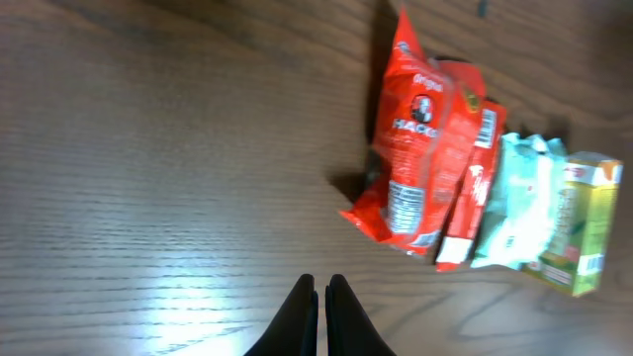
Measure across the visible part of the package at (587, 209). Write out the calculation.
Real size ≈ 13.4 cm
Endpoints: (556, 287), (609, 157)
Size in the image = √((609 − 556)² + (287 − 157)²) = 140 px
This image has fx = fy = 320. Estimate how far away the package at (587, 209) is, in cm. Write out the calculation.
Depth = focal length × real size / size in the image = 320 × 13.4 / 140 = 30.6 cm
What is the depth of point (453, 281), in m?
0.309
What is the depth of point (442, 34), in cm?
24.8
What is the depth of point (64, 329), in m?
0.180
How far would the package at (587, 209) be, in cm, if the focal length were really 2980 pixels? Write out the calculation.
Depth = focal length × real size / size in the image = 2980 × 13.4 / 140 = 285.2 cm
